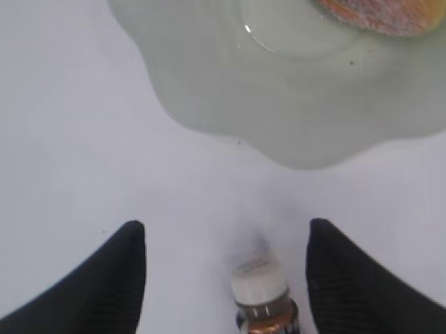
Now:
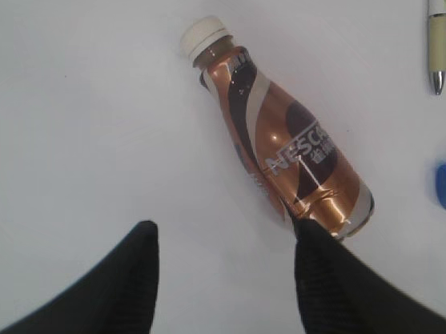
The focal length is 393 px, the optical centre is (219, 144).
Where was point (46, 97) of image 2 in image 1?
[69, 241]
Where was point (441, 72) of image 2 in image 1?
out of view
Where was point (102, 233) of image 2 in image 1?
out of view
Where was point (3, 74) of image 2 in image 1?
[36, 202]
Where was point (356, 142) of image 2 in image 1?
out of view
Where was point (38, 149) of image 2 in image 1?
[42, 288]
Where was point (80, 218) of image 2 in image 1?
out of view
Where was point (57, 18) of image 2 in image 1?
[111, 170]
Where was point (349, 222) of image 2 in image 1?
out of view
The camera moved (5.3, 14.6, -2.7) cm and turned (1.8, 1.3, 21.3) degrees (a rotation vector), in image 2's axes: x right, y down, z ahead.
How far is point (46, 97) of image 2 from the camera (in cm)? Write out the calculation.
Match in image 1: (69, 241)
Lens distortion: small
Corrected for the turn = (69, 241) rotated by (-1.8, -1.3, -21.3) degrees = (106, 305)
Shift in y = 305 - 97 = 208 px
Pixels from centre = 305 - 144 = 161 px
Depth = (focal length * move down - pixels from centre * move ahead) / shift = (393 * 14.6 - 161 * (-2.7)) / 208 = (5737.8 - (-434.7)) / 208 = 6172.5 / 208 = 29.7 cm
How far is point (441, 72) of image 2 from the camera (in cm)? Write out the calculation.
Match in image 1: out of view, so can't triangulate
Estimated depth: about 27.6 cm
